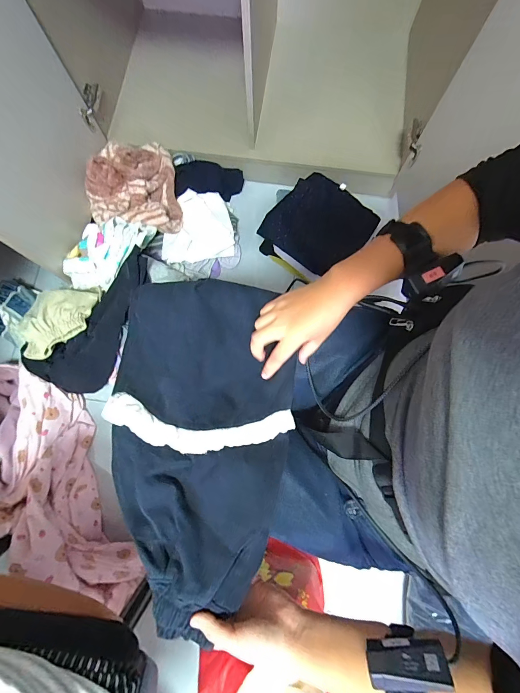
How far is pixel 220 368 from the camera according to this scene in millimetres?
414

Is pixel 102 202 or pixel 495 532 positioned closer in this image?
pixel 495 532

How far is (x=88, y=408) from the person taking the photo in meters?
0.890

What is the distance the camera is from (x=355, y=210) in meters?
0.832

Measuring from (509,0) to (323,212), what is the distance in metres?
0.452

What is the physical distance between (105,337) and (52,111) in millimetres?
613

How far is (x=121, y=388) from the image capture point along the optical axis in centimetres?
42.0

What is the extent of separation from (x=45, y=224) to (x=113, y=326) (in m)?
0.358

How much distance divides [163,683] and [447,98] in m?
1.616

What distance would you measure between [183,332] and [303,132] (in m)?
1.427

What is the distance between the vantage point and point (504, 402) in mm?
195

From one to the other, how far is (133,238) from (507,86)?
3.162 feet

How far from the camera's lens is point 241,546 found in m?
0.367

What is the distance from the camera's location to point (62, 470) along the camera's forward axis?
82.5 centimetres

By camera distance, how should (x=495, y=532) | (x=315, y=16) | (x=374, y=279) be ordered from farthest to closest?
(x=315, y=16), (x=374, y=279), (x=495, y=532)

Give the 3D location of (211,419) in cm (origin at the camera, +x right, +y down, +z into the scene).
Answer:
(-6.3, 9.4, 39.4)

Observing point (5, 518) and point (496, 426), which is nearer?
point (496, 426)

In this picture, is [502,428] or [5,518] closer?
[502,428]

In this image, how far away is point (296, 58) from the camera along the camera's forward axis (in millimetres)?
1207

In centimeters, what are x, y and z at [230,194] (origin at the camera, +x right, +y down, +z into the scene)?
(-9.9, -51.2, 103.0)

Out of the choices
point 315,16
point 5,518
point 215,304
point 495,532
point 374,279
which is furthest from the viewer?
point 315,16

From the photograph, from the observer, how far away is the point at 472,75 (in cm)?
67.4

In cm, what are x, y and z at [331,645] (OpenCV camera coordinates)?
(7.6, 31.8, 32.6)
